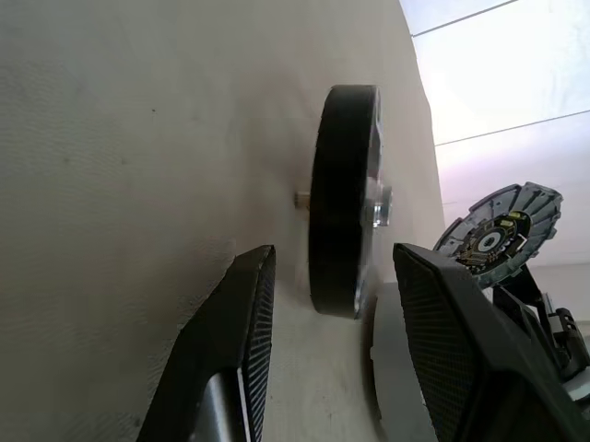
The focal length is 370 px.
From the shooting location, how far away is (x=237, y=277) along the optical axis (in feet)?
0.290

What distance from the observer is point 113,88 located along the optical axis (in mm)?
78

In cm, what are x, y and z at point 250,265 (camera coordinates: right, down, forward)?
(-1.2, 1.1, 9.4)

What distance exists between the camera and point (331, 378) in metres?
0.150

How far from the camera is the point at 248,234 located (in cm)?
11.1

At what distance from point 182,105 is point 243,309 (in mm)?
57

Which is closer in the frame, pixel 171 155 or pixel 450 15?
pixel 171 155

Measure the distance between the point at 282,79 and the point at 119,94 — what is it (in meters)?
0.081

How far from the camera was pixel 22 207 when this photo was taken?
6.0 cm

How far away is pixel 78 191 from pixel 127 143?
17 millimetres

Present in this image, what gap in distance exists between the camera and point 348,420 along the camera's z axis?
159 millimetres

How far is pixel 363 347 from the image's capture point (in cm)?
19.0

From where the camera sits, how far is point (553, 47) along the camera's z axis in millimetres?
772

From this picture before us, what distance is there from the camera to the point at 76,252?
0.219 ft

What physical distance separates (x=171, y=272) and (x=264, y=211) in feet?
0.143

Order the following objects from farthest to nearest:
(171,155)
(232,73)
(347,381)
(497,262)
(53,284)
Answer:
(497,262) > (347,381) > (232,73) > (171,155) > (53,284)

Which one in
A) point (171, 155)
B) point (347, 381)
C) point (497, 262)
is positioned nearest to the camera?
point (171, 155)

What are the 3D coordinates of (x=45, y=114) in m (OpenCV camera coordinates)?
(-0.045, -0.020, 0.065)

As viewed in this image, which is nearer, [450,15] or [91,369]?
[91,369]

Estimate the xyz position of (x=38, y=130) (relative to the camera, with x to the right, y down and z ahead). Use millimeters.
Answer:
(-46, -17, 63)

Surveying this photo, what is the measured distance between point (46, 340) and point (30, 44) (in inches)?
2.07

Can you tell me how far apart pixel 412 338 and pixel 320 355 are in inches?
2.16
